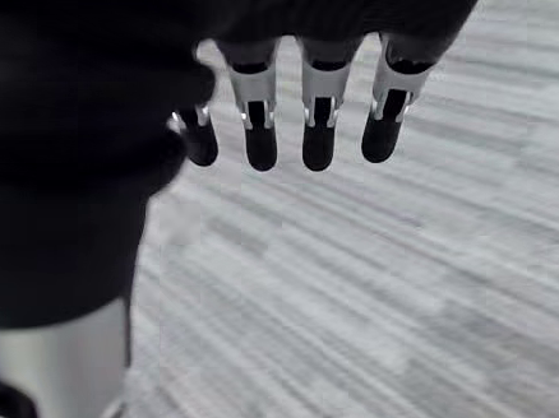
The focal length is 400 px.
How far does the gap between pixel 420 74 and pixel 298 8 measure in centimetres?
6.4

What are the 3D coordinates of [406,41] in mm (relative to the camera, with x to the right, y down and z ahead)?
(30, -39, 97)

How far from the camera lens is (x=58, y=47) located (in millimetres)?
55

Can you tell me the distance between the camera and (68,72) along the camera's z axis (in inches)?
2.20

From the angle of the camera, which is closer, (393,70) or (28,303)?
(28,303)

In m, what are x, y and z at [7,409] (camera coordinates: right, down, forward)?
(-0.053, 0.039, 0.079)

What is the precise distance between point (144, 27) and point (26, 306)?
0.049 metres

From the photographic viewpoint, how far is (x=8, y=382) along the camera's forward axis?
7.6 cm

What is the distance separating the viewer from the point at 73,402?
0.269ft

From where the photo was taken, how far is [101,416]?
3.44 inches

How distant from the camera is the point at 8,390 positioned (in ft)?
0.252

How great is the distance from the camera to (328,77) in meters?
0.145

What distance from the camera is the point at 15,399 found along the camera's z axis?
3.07 inches

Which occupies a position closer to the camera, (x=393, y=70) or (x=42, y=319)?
(x=42, y=319)

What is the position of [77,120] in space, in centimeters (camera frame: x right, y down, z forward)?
(-2.8, -1.2, 5.9)

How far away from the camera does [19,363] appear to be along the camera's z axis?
0.075 m

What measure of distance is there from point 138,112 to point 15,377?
55 millimetres

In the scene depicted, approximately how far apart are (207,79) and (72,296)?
45 millimetres
